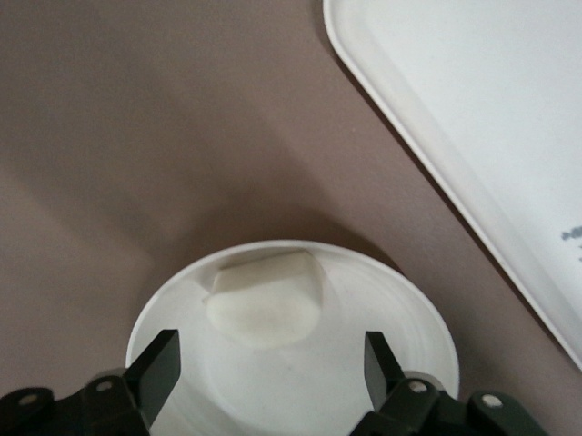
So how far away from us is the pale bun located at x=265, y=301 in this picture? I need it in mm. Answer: 199mm
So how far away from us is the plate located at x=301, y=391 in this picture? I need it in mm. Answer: 237mm
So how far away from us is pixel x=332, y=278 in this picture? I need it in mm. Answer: 210mm
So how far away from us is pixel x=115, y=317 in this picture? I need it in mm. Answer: 226mm
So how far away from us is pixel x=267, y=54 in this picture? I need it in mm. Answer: 175mm
